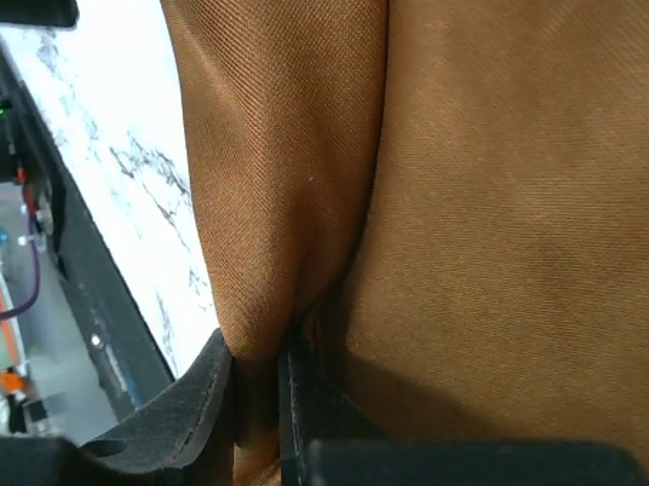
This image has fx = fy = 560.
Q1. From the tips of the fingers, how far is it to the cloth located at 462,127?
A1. 7.9 centimeters.

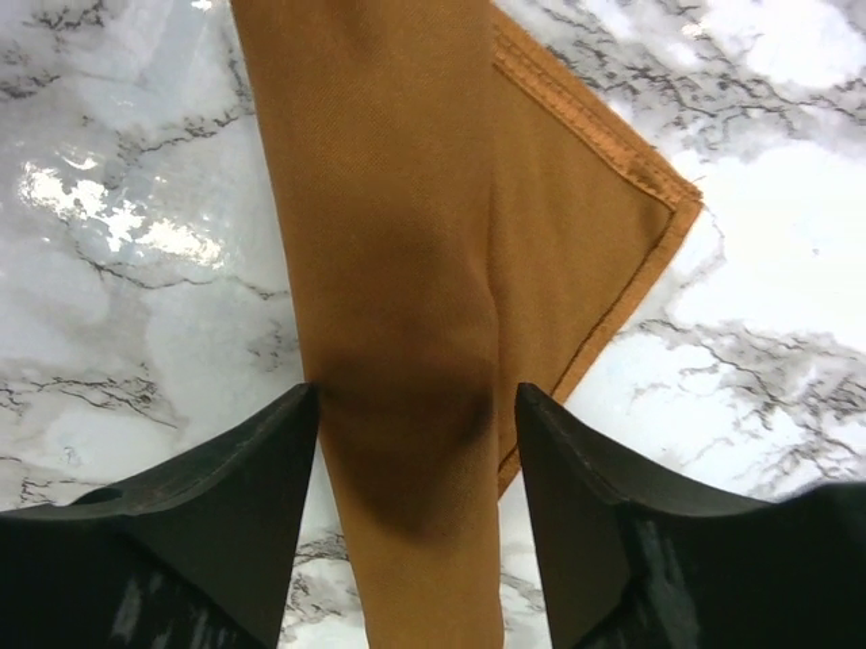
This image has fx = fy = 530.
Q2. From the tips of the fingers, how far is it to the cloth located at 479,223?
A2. 5.2 centimeters.

